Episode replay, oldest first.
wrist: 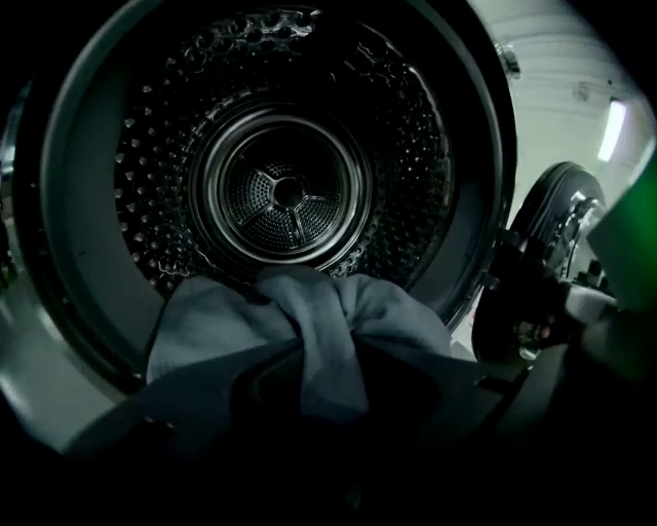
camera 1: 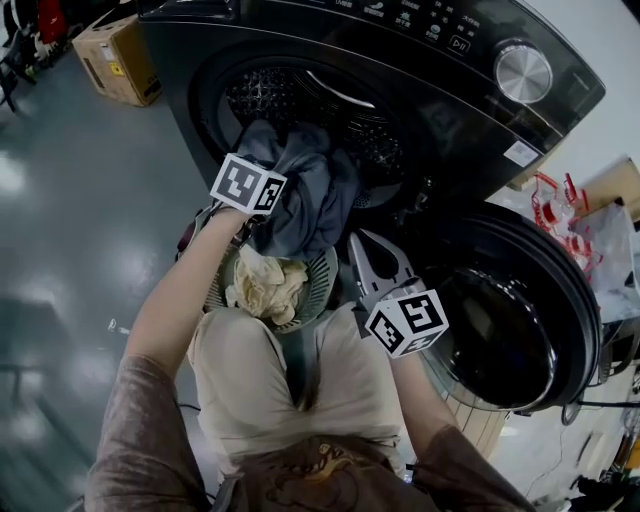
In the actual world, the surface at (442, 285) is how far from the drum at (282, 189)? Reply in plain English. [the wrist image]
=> distance from the surface at (442, 285) to the drum at (282, 189) is roughly 48 cm
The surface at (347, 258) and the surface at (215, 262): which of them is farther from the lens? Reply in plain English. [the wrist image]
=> Depth comparison of the surface at (347, 258) and the surface at (215, 262): the farther is the surface at (347, 258).
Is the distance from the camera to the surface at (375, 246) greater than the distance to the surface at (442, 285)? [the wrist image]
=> yes
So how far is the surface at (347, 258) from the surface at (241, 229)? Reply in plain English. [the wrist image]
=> The straight-line distance between the surface at (347, 258) and the surface at (241, 229) is 38 cm.
